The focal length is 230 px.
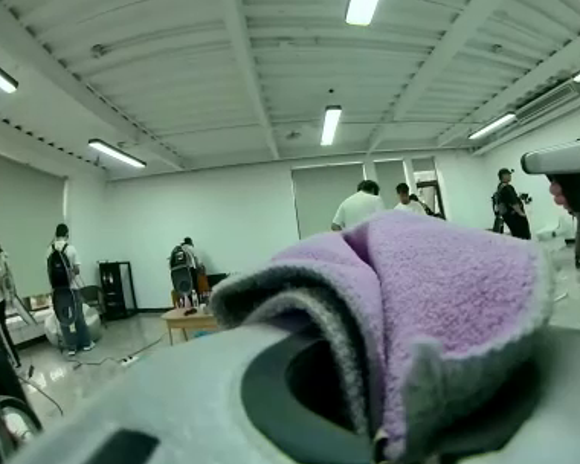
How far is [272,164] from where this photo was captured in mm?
4826

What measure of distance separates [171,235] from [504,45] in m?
6.218

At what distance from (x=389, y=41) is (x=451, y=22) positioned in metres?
0.643

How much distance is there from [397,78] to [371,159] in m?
2.571

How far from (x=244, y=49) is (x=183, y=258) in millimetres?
3222

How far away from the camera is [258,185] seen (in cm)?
483.1

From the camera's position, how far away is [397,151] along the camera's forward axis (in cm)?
466.0

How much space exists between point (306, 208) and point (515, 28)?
14.760 ft

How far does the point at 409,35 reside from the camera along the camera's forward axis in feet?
4.891

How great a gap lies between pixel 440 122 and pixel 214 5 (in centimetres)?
407.0

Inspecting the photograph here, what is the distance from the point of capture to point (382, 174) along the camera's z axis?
15.549ft

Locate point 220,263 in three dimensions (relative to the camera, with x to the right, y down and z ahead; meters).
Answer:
(-1.364, 0.620, 4.827)

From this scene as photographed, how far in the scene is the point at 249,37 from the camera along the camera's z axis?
5.554ft

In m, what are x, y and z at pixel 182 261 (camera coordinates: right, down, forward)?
(-1.740, 0.502, 3.930)

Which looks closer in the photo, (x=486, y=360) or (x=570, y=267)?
(x=486, y=360)

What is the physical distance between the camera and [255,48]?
1.832 metres

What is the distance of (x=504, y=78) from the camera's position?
1.803 metres

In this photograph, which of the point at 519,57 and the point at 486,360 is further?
the point at 519,57

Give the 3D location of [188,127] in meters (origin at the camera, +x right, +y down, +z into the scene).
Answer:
(-1.614, -1.479, 3.389)

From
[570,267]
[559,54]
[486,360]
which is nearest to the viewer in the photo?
[486,360]

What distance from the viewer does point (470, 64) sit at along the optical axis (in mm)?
1710

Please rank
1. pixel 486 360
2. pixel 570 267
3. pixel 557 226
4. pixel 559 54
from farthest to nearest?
pixel 557 226 → pixel 570 267 → pixel 559 54 → pixel 486 360

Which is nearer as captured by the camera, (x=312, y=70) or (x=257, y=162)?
(x=312, y=70)
